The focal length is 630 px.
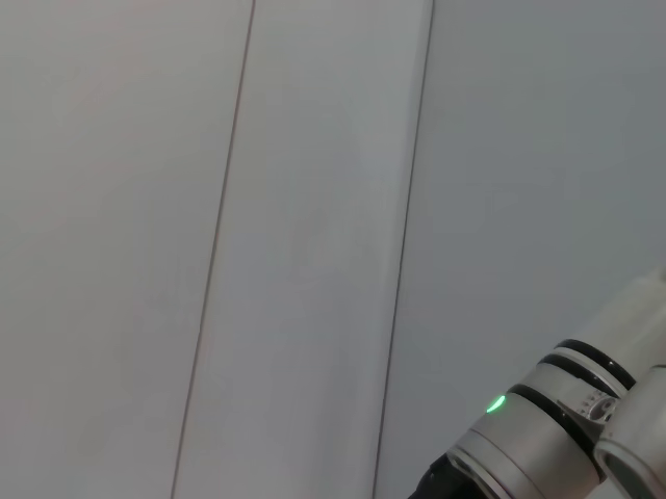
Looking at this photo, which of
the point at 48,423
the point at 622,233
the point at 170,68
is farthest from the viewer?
the point at 622,233

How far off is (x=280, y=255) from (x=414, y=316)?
0.849 ft

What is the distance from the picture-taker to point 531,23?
0.794 m

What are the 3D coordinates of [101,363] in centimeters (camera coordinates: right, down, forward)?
(-16.3, 8.1, 46.4)

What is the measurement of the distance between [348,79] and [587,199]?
304 mm

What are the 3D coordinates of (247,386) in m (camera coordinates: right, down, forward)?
(-0.073, 0.125, 0.591)

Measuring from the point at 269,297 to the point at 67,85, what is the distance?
0.266 meters

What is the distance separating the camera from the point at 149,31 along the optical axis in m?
0.494

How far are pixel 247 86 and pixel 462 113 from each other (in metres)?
0.349

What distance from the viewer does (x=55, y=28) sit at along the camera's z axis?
432 mm

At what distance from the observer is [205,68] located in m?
0.541

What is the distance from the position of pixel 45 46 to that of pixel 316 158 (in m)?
0.305

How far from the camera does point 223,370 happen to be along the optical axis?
564 mm

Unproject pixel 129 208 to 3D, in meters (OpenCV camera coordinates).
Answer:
(-0.148, -0.033, 0.480)

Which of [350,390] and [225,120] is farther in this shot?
[350,390]

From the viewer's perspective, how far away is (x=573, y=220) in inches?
28.80

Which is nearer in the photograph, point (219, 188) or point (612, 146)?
point (219, 188)

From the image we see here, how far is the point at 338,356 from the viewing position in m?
0.716

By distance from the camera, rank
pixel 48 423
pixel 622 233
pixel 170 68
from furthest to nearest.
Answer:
pixel 622 233 > pixel 170 68 > pixel 48 423

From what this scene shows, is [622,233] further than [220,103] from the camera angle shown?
Yes

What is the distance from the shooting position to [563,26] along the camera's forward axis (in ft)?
2.531

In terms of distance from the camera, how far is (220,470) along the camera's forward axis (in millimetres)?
564

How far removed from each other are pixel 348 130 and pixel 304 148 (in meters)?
0.087
